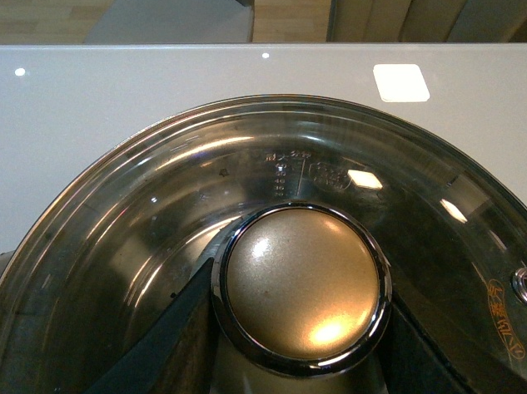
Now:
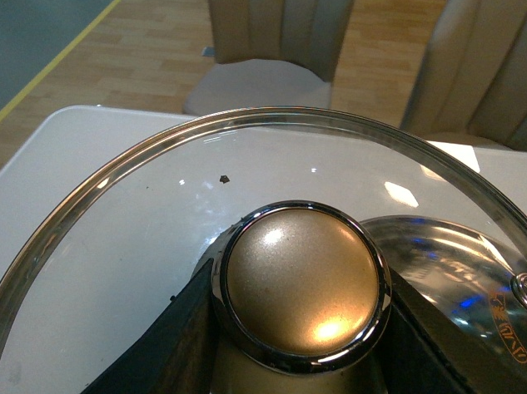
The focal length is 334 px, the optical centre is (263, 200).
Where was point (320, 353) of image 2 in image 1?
moved
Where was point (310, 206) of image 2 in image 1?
moved
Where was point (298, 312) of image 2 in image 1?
moved
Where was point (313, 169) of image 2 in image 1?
out of view
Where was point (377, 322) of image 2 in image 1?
on the gripper
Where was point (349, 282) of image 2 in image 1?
moved
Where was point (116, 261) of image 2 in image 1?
out of view
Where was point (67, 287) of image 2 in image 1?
out of view
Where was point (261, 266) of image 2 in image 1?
moved
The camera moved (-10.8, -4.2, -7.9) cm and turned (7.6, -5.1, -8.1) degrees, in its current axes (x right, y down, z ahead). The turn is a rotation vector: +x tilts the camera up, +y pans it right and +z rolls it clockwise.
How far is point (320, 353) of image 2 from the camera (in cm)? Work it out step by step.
Match in image 1: it moved, so can't triangulate
Estimated depth ≈ 7.0 cm
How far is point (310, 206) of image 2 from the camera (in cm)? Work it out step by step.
Match in image 1: it moved, so can't triangulate
Estimated depth ≈ 9.0 cm
